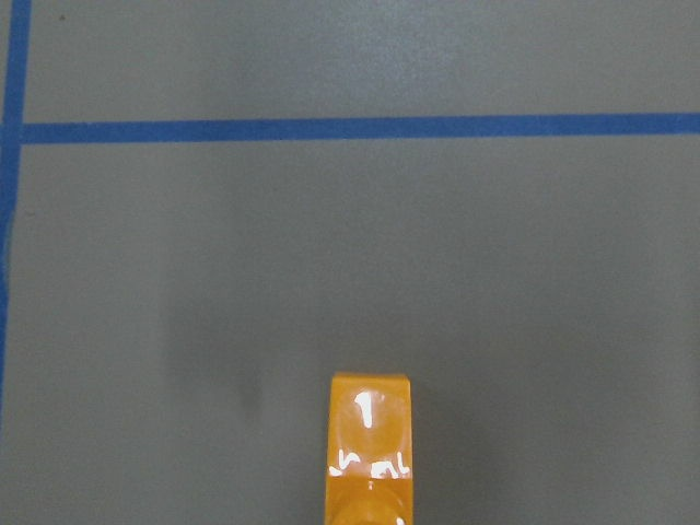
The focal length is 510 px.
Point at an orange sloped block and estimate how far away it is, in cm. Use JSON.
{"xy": [370, 451], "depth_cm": 18.2}
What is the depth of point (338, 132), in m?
0.231
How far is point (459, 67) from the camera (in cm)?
23.3
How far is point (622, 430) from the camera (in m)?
0.215
